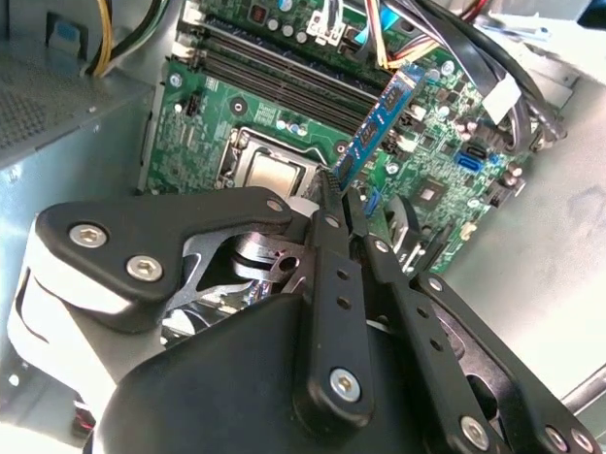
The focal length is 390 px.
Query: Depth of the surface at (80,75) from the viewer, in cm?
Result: 23.3 cm.
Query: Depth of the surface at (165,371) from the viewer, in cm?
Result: 6.2 cm.
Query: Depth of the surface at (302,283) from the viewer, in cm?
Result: 9.8 cm.
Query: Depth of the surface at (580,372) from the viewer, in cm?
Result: 15.2 cm.
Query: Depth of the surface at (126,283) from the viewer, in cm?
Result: 7.0 cm.
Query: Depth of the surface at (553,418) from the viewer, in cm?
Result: 8.5 cm.
